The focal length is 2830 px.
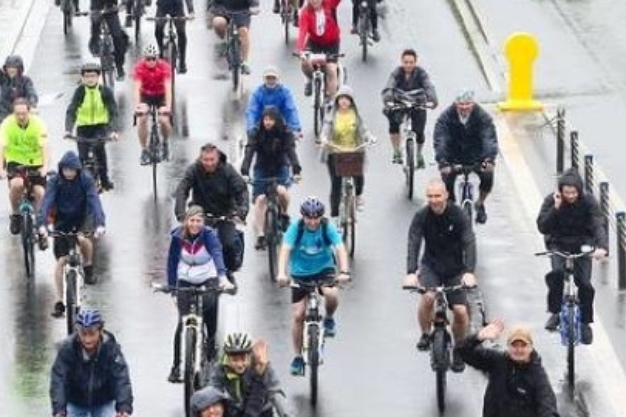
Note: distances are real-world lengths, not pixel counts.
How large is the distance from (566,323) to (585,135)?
406 inches

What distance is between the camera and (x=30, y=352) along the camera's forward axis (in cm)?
2463

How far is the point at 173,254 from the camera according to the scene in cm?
2275

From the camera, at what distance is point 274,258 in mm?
27306

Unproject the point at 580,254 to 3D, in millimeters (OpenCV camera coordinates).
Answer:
(2206, 378, 23475)

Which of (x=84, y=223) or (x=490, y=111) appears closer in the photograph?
(x=84, y=223)

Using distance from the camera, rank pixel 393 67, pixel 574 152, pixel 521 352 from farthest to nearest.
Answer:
pixel 393 67
pixel 574 152
pixel 521 352

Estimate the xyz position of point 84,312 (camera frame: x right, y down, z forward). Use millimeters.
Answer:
(-1516, 692, 18690)

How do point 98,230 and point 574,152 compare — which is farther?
point 574,152

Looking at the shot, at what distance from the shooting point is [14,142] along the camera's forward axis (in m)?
27.0

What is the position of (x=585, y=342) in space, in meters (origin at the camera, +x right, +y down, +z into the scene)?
(2.25, 1.11, 23.48)

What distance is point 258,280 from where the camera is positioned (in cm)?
2706

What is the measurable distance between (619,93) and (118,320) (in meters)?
11.9

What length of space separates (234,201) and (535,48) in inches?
423

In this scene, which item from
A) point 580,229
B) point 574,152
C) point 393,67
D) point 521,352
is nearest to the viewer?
point 521,352

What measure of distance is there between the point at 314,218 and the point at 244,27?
12425 millimetres

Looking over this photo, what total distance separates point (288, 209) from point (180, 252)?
20.1 feet

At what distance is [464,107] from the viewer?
2747 centimetres

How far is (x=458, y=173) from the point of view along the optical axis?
27736 millimetres

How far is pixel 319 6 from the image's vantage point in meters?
33.1

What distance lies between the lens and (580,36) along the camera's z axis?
39.4m

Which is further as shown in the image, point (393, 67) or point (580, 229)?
point (393, 67)

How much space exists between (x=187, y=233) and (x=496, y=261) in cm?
568
